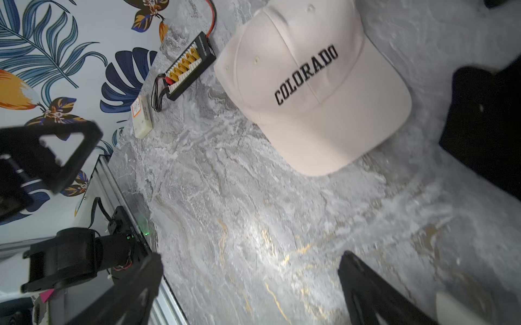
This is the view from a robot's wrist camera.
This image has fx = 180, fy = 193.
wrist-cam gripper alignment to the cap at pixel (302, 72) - Right: 55 mm and up: 78 mm.
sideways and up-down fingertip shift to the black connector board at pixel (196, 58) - Left: 118 mm and up: 94 mm.
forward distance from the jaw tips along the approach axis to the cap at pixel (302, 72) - 163 mm.
